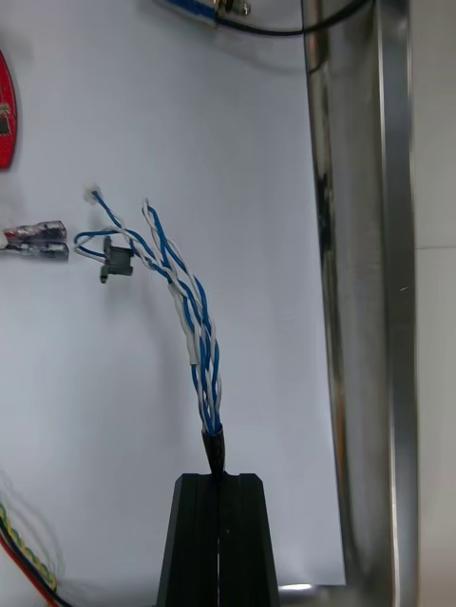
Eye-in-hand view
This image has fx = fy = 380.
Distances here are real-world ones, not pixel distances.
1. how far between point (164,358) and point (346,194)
~98 millimeters
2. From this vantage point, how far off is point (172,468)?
~170 millimeters
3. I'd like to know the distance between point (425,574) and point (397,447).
~106 millimeters
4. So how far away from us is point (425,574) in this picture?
~192 millimeters
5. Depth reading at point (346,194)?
~142 millimeters
